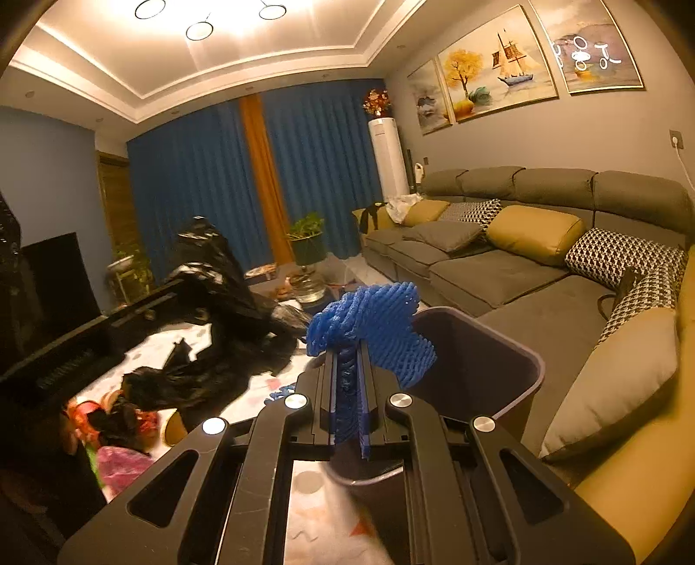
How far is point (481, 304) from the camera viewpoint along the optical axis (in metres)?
1.103

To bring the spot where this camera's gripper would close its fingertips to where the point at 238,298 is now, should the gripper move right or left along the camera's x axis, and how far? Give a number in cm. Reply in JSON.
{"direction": "left", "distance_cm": 6.5}

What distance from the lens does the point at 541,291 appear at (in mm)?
913

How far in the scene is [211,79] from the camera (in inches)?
84.25

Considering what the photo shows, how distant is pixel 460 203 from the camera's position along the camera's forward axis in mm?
2060

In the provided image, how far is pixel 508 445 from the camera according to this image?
0.052 m

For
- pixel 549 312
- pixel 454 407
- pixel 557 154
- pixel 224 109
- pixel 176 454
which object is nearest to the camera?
pixel 176 454

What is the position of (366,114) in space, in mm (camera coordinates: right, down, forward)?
(277, -2291, 3090)

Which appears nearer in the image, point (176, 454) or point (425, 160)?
point (176, 454)

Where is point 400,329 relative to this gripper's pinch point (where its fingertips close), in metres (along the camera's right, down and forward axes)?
(0.027, -0.013, 0.007)

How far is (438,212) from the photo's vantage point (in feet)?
7.193

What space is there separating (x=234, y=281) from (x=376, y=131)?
3419 millimetres

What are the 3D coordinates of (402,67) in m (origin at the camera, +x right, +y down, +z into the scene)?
(0.695, -2.685, 2.462)

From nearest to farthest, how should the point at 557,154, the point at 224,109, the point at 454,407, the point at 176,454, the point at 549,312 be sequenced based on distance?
the point at 176,454 → the point at 454,407 → the point at 549,312 → the point at 557,154 → the point at 224,109

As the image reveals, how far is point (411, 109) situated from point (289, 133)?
1.535 meters

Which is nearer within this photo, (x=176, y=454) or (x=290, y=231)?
(x=176, y=454)

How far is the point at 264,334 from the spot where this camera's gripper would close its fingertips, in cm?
6.3

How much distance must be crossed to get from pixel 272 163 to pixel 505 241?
2757mm

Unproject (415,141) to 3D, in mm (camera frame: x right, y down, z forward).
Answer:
(858, -1765, 2920)

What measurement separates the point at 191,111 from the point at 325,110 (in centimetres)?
177.5

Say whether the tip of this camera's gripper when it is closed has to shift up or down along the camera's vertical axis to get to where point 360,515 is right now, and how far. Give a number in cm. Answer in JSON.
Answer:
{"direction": "down", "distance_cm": 17.4}

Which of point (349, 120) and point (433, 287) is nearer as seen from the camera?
point (433, 287)

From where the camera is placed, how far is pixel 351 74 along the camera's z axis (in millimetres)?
2724

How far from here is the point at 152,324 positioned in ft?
0.341

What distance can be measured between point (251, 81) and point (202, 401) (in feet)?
11.119

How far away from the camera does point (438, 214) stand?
2.189 metres

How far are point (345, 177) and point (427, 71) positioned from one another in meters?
1.711
